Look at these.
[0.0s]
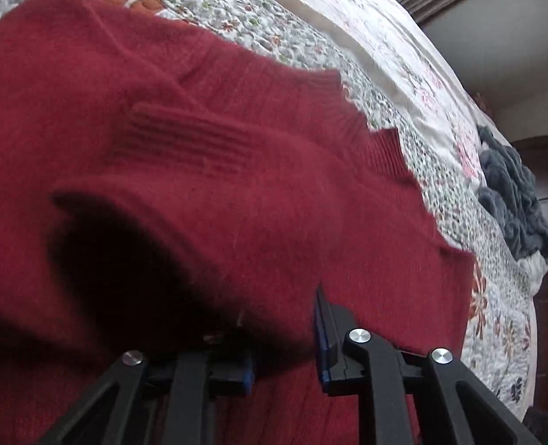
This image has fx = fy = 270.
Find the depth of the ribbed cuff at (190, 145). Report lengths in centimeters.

11.6

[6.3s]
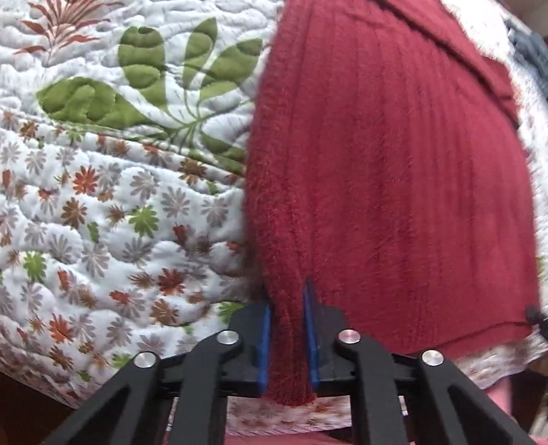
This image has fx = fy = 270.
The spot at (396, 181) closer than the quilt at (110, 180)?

No

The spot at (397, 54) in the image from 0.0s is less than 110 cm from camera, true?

Yes

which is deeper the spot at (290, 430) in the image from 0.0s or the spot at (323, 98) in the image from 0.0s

spot at (323, 98) in the image from 0.0s

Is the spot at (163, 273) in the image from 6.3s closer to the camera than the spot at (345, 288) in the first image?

Yes

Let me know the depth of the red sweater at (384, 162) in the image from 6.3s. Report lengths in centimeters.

16.7

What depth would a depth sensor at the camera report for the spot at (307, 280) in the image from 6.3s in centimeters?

11.2

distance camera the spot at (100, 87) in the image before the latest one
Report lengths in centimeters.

10.4

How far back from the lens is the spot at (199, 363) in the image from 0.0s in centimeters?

6.6

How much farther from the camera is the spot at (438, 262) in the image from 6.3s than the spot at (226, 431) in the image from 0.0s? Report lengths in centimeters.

6.3

